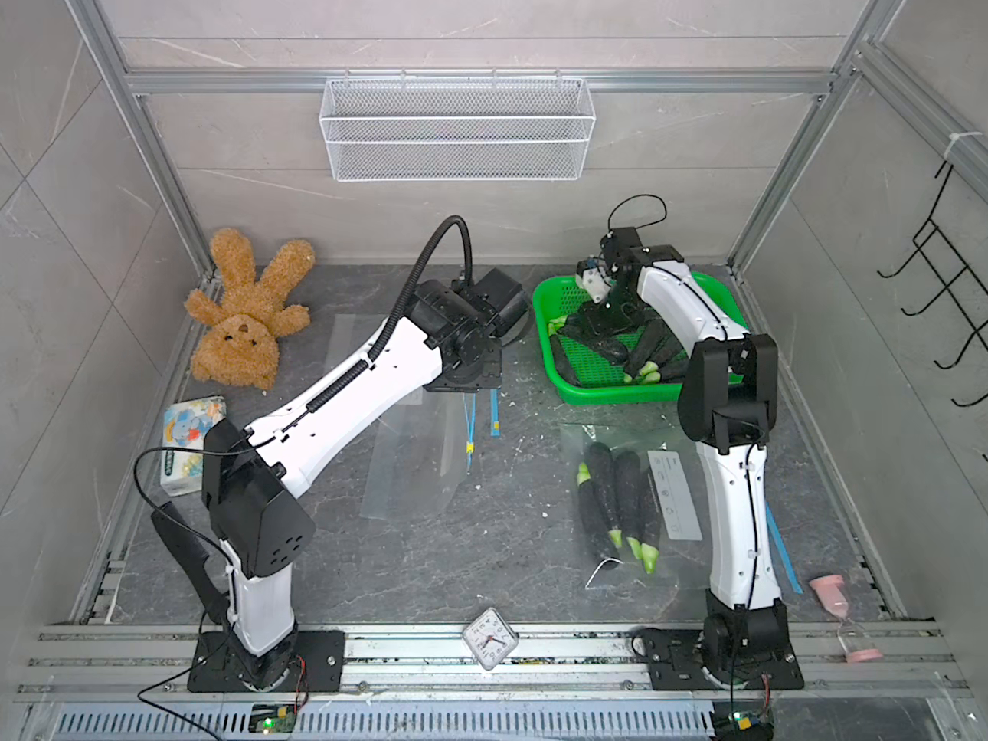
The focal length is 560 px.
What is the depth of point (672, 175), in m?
1.099
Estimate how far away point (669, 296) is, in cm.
74.3
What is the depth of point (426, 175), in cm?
96.5
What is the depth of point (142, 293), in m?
1.019
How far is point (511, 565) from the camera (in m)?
0.836
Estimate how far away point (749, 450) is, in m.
0.653
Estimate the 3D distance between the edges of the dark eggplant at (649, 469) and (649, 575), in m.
0.152
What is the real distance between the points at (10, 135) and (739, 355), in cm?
95.4
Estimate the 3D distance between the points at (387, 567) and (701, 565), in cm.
47.1
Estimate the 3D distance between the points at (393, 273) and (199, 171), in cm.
43.3
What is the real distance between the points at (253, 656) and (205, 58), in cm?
87.1
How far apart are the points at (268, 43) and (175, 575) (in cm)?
83.4
